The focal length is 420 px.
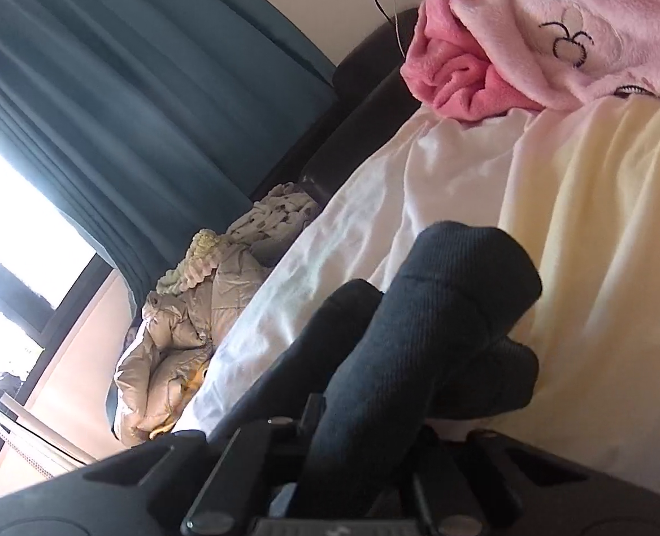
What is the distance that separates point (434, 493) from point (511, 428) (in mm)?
119

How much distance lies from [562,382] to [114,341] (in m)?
1.535

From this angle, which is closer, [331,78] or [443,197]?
[443,197]

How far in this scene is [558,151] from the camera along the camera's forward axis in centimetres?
26.8

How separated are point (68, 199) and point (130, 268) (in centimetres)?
33.6

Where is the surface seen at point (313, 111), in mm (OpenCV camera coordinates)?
(-70, -647, 1658)

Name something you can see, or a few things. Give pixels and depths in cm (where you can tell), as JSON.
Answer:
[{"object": "bed", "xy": [655, 278], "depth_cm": 15.2}, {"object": "dark headboard", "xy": [361, 91]}]

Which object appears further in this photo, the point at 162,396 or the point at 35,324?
the point at 35,324

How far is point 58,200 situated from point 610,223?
4.890 ft

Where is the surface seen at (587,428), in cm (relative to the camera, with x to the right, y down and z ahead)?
(10.2, 6.1, 13.4)

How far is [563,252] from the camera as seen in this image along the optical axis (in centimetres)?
20.3

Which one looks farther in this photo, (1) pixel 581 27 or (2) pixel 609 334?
(1) pixel 581 27

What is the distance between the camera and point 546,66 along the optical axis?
1.047 ft

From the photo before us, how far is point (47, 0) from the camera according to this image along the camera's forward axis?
3.742ft

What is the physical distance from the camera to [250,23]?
60.20 inches

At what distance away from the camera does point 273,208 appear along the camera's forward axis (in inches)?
49.20

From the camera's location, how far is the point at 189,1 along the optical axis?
1406 mm

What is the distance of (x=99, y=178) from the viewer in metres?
1.278
